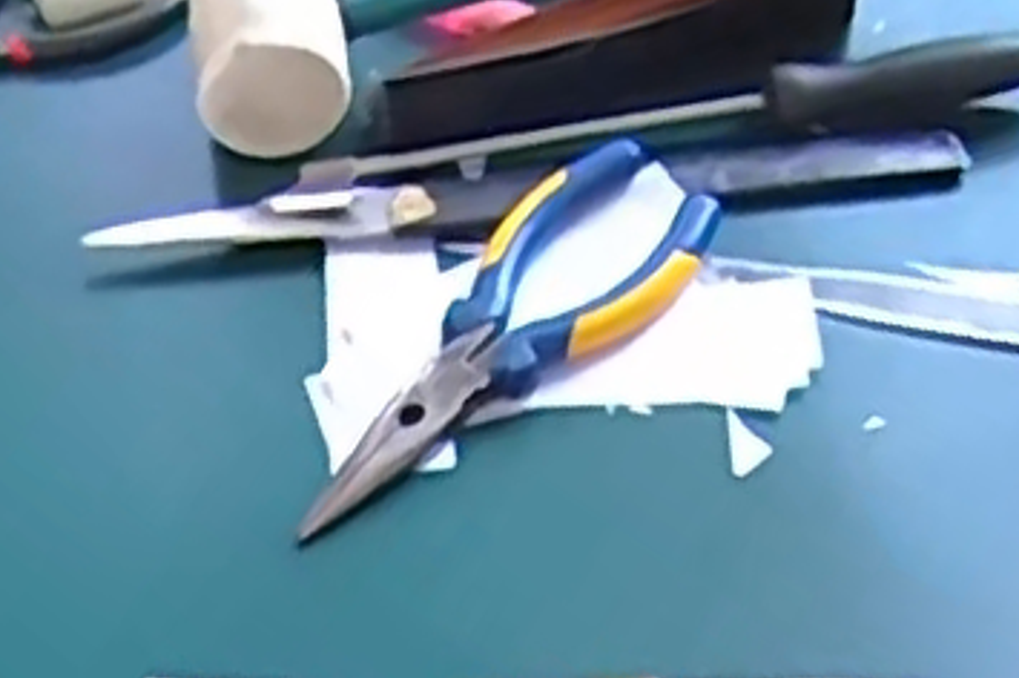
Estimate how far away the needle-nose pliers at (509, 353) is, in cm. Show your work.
Opposite edges: (656, 161), (306, 514)
Physical size across the line of sight: about 13.7 cm
Size in the image = sqrt((656 - 306)^2 + (514 - 161)^2) = 497 px
Focal length: about 1680 px
Distance from the camera = focal length * physical size / size in the image = 1680 * 13.7 / 497 = 46.3 cm
